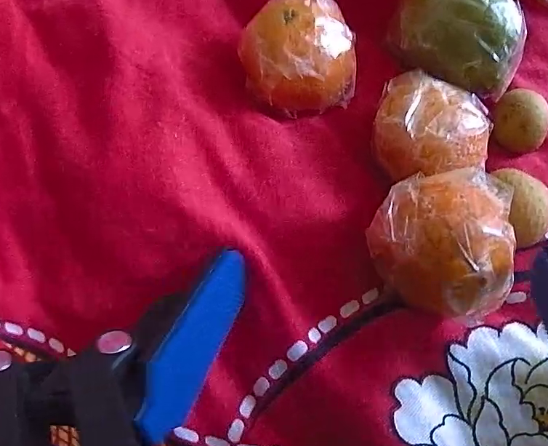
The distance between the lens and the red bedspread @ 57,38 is 166 mm.
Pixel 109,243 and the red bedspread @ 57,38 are 98 mm apart.
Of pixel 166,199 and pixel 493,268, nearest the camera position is pixel 493,268.
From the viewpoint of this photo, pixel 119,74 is 149 mm away.
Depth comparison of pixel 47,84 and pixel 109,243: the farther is pixel 47,84.
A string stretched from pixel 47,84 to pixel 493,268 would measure 169 mm.
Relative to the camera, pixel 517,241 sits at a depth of 128 mm.
